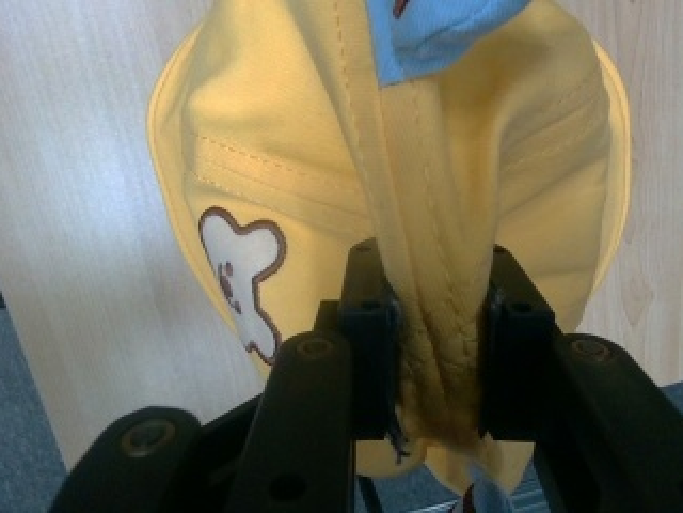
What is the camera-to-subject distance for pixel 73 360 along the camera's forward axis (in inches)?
11.72

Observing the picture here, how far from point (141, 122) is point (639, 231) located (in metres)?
0.343

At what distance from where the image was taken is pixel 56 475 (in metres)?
0.992

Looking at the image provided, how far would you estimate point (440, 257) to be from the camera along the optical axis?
7.6 cm

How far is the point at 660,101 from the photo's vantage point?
306mm

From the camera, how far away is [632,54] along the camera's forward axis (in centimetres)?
29.6

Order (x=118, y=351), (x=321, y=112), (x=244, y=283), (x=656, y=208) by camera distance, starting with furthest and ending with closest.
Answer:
1. (x=656, y=208)
2. (x=118, y=351)
3. (x=244, y=283)
4. (x=321, y=112)

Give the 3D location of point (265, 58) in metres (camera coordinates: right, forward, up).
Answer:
(-0.015, 0.096, 0.040)

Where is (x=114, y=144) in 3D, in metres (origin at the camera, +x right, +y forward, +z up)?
(-0.127, 0.271, 0.063)

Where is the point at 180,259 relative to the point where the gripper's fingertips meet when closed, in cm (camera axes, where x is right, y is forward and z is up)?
(-11.5, 18.0, 0.4)

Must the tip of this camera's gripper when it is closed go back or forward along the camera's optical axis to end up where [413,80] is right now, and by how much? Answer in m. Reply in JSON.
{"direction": "back", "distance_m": 0.044}

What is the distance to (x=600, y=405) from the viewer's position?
0.058 meters

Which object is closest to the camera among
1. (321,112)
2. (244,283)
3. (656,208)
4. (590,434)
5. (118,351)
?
(590,434)

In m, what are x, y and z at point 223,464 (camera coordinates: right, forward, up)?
(-0.017, 0.068, -0.030)

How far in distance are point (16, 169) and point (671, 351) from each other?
473 millimetres

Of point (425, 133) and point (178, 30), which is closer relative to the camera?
point (425, 133)

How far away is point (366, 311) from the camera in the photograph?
76mm

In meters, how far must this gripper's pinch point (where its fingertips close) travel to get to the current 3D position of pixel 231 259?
0.045

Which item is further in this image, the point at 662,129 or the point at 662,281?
the point at 662,281

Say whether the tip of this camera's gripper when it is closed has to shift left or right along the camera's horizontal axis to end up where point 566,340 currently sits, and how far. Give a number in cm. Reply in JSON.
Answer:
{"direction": "right", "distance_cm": 1.8}

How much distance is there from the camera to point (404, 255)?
77mm

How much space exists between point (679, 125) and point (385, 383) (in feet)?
1.149

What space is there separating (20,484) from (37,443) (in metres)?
0.100

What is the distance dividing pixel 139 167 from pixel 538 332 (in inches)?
10.17

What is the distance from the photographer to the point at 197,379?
1.018ft

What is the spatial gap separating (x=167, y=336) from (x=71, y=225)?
0.279ft
